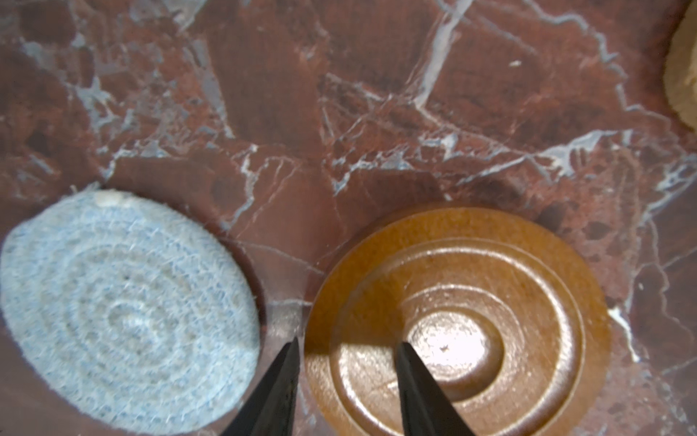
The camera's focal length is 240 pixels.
How far back from the lens is the grey woven coaster at column 124, row 309 in mm? A rough figure will do. Use a full sentence. -> The grey woven coaster at column 124, row 309 lies at roughly 99 mm from the camera.
Depth to the spot at column 471, row 392, please. Report lengths in mm. A rough figure will do. Use a full sentence. -> The spot at column 471, row 392 appears at a camera distance of 98 mm.
Has the spot at column 614, row 388 got more than 60 mm of space between it and the camera? -> Yes
Need depth of the flat-lying brown wooden disc at column 471, row 320 from the camera. Report lengths in mm. A rough figure will do. Use a full sentence. -> Relative to the camera, the flat-lying brown wooden disc at column 471, row 320 sits at a depth of 91 mm.
does the spot at column 114, row 199 sit further than 45 mm away from the lens -> Yes
How far from the camera would you say the spot at column 100, row 65 is in mm? A rough figure will do. Use a full sentence. -> The distance between the lens and the spot at column 100, row 65 is 86 mm.
What's the straight distance from the spot at column 100, row 65 over to the grey woven coaster at column 124, row 309 in mm? A rough figure will do. Use a full sentence. -> The spot at column 100, row 65 and the grey woven coaster at column 124, row 309 are 86 mm apart.
